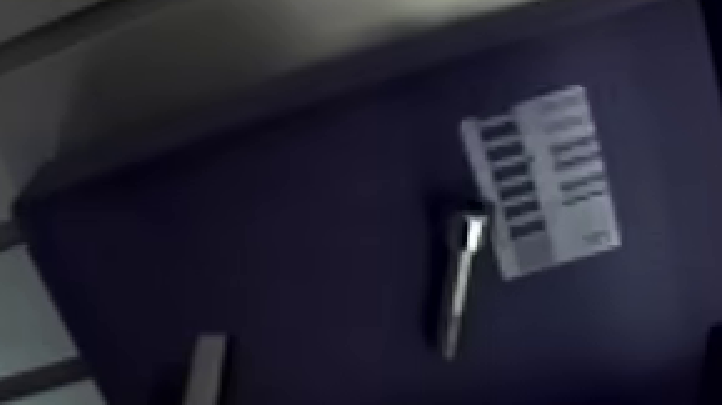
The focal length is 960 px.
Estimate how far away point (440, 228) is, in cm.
26.3
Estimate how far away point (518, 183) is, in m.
0.26
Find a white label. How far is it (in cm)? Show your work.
Location: (530, 143)
Edges: (486, 198), (604, 164)
Size in the image = sqrt((604 - 486)^2 + (198 - 164)^2) = 123 px
True size: about 3.4 cm
Depth = focal length * true size / size in the image = 960 * 3.4 / 123 = 26.5 cm
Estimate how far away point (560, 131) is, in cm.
25.2
